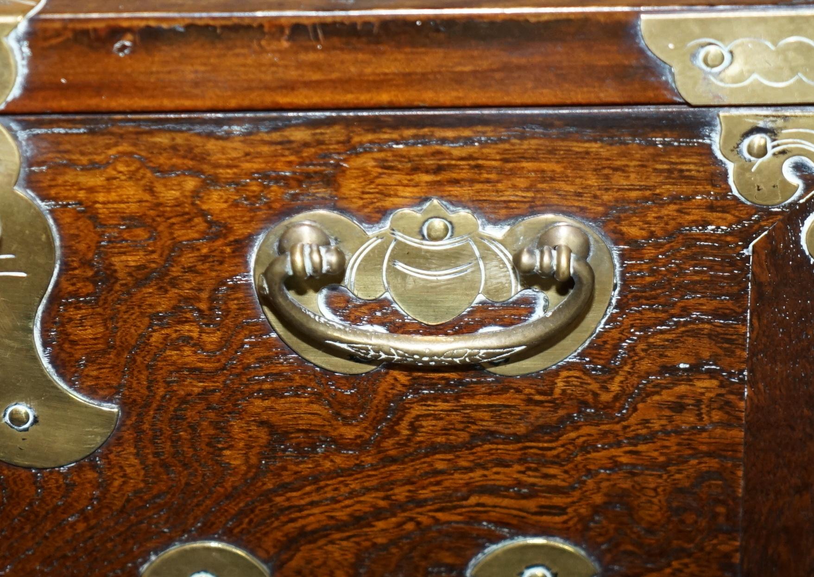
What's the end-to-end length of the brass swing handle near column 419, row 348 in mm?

92 mm

